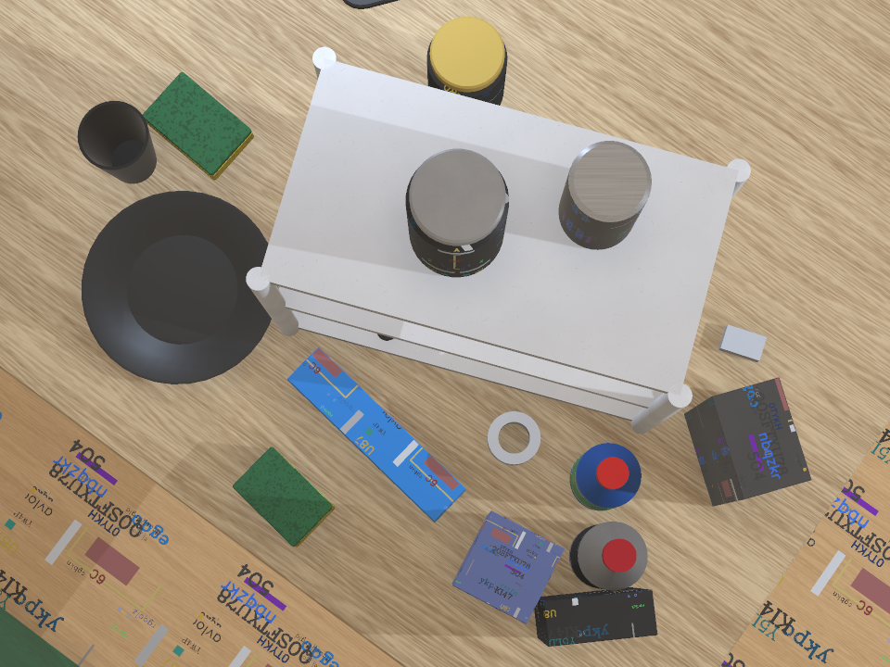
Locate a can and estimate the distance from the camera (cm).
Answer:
(603, 195), 127.8 cm

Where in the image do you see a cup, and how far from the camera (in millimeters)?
[118,141], 1687 millimeters

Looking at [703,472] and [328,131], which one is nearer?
[328,131]

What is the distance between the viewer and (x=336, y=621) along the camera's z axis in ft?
7.290

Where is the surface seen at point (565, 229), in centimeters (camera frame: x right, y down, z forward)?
(10.2, -8.9, 138.4)

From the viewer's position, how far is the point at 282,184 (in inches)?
66.65

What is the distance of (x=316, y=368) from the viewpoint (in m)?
1.627

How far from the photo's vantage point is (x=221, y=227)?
1.675m

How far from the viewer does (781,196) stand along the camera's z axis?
169.0cm

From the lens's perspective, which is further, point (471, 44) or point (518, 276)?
point (471, 44)

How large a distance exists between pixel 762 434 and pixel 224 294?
0.566 m

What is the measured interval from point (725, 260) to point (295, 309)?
0.460 m

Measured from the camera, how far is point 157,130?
1.678 meters

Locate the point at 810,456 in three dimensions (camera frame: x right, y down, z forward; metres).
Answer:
(0.372, 0.125, 1.652)

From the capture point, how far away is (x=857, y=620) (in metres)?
2.221

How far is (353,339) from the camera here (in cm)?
165.8

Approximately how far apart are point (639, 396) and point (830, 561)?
2.750ft

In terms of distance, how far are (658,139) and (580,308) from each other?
1.230 ft
